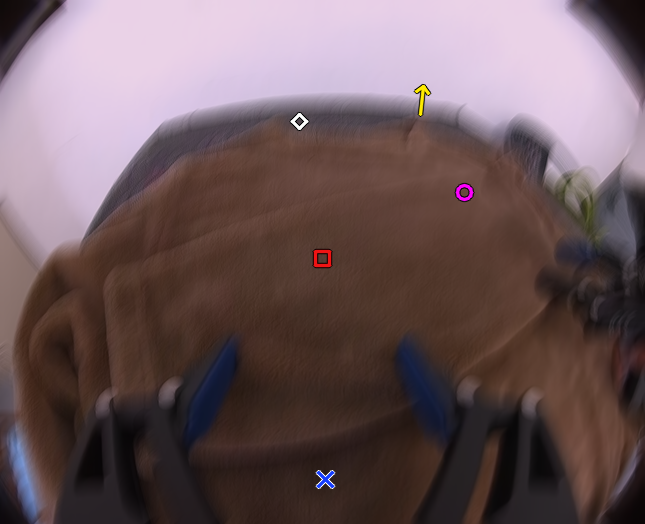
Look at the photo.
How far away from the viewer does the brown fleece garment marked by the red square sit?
0.145 meters
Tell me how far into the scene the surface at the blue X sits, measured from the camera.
0.081 meters
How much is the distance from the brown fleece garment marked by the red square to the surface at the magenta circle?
0.162 meters
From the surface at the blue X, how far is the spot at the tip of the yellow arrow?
0.679 meters
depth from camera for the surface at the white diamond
0.351 meters
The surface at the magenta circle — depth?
0.198 meters
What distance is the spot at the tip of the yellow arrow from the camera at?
0.423 meters
